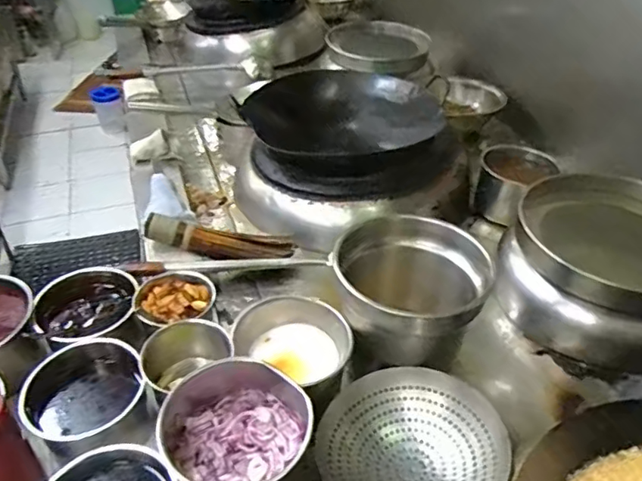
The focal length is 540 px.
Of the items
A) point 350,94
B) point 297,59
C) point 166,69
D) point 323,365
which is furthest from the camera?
point 297,59

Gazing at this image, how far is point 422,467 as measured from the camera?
0.724 meters

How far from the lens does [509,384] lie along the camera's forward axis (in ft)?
3.057

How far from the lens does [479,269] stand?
783mm

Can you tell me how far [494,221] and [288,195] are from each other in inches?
17.67

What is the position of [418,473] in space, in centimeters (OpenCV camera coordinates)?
(12.9, 31.0, 71.9)

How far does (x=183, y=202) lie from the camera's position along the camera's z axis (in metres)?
1.216

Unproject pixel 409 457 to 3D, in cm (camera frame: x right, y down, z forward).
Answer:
(12.1, 29.7, 73.8)

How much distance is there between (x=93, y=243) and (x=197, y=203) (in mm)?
1403

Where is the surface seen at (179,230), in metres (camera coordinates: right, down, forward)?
(-0.263, -0.019, 1.001)

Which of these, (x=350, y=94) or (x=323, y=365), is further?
(x=350, y=94)

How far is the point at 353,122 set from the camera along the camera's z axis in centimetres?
134.1

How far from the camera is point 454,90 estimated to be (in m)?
1.585

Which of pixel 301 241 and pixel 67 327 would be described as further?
pixel 301 241

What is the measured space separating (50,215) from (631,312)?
2.565 meters

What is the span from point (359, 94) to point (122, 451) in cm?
99.0

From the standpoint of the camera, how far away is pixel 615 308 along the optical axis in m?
0.865

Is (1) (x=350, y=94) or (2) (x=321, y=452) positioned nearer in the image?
(2) (x=321, y=452)

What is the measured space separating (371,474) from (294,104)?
0.910 m

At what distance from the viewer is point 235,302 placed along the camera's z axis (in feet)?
3.381

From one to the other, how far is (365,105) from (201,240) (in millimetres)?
578

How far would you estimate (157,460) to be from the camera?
651 mm

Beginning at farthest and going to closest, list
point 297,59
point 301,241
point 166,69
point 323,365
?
point 297,59 > point 166,69 > point 301,241 > point 323,365
